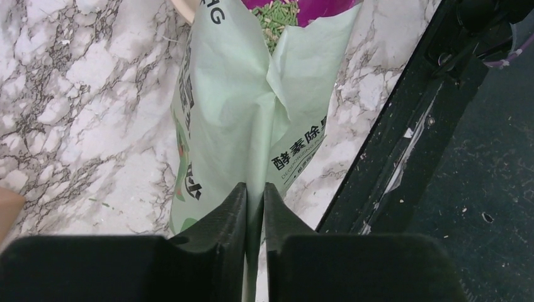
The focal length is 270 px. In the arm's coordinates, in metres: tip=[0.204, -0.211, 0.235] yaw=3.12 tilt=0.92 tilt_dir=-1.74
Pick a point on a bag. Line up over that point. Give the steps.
Bag: pixel (249, 107)
Where the gripper would land: (230, 174)
Error right in the picture: about -0.005 m, after correcting for the viewing angle (in raw pixels, the point is right of the landing spot)
Error up in the picture: about 0.042 m
Picture right, in the arm's axes = (cos(yaw), sin(yaw)) = (cos(3.12), sin(3.12)) = (-1.000, 0.022)
Picture up, in the arm's axes = (-sin(yaw), cos(yaw)) = (-0.022, -1.000)
Move = error right * picture right + error up * picture up = -0.005 * (-1.000, 0.022) + 0.042 * (-0.022, -1.000) = (0.004, -0.042) m
Goal = tip + move = (0.204, -0.211) + (0.004, -0.042) = (0.208, -0.253) m
Distance to move = sqrt(0.004^2 + (-0.042)^2) = 0.042 m
Lined up to begin with (within 0.02 m)? 0.042 >= 0.02, so no
